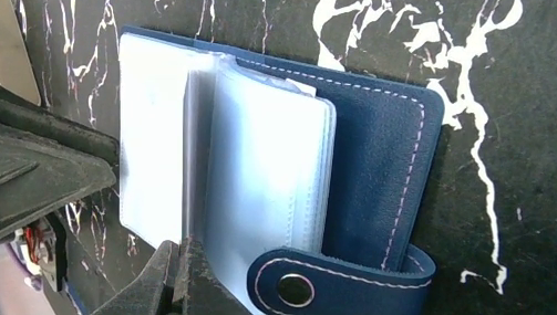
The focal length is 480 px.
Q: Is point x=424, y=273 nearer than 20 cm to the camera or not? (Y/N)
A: Y.
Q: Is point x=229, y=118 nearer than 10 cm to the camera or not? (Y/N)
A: N.
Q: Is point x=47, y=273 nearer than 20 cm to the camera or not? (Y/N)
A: N.
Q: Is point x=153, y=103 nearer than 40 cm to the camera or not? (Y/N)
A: Y.
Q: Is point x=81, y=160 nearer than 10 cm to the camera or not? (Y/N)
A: N.
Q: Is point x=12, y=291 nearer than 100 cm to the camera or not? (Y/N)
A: Y.
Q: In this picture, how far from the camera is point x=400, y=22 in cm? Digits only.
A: 12.8
